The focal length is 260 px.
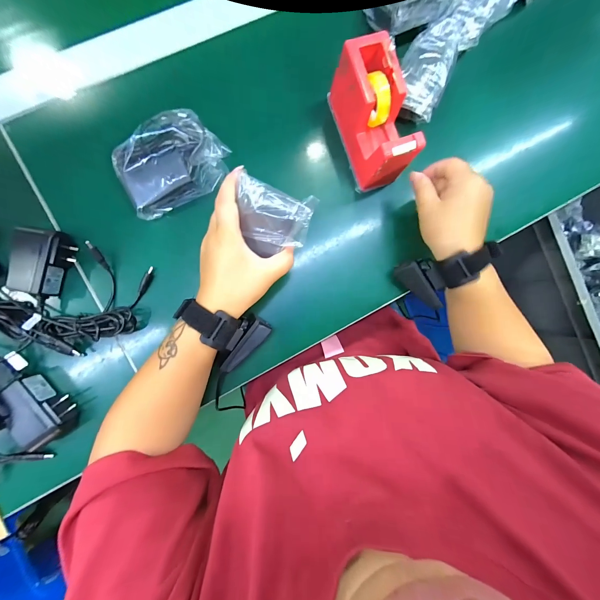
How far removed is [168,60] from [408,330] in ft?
1.664

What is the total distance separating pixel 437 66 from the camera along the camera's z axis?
0.312m

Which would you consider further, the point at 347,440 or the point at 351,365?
the point at 351,365

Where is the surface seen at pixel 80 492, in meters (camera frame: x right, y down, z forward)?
(-0.186, 0.163, 0.221)

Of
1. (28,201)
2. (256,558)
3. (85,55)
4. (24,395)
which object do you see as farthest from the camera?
(85,55)

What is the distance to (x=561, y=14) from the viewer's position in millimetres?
426

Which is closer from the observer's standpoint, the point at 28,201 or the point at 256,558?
the point at 256,558

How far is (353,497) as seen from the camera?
0.175 metres

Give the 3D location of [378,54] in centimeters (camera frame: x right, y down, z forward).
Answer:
(8.1, -25.5, 27.1)

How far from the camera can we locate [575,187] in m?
0.387

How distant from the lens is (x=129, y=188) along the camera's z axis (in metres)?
0.284

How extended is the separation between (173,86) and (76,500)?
0.467 metres

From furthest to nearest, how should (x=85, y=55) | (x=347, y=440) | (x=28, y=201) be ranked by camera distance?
1. (x=85, y=55)
2. (x=28, y=201)
3. (x=347, y=440)

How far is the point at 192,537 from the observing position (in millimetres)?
190

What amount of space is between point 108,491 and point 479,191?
42.1 cm

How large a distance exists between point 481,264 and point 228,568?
0.327 m

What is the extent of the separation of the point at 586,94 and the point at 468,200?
49.4 cm

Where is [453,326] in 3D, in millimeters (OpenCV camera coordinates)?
(193, 33, 327)

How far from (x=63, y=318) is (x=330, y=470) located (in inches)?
12.52

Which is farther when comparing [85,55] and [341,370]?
[85,55]

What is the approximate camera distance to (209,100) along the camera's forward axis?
0.376 m

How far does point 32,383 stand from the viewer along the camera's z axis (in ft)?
0.911

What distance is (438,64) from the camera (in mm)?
312
